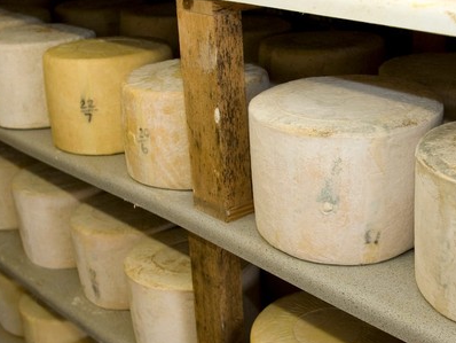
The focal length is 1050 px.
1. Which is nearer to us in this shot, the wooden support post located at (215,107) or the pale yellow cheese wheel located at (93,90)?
The wooden support post
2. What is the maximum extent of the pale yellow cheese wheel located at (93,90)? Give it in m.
About 0.271 m
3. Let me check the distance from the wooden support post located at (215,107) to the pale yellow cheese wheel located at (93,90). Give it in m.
About 0.490 m
